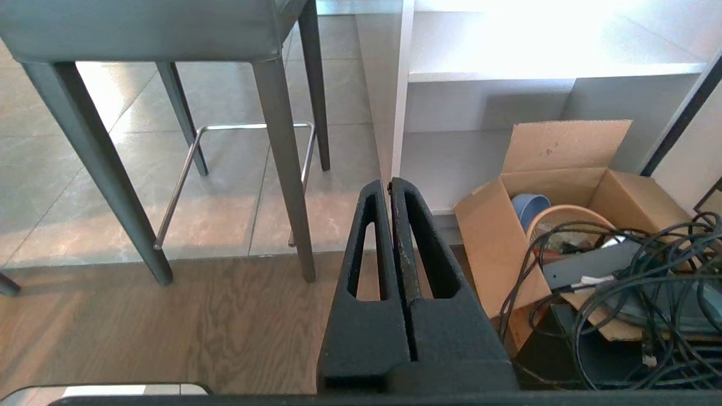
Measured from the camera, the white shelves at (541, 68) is 26 inches away.
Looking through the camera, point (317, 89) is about 39 inches away.
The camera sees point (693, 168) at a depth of 30 inches.
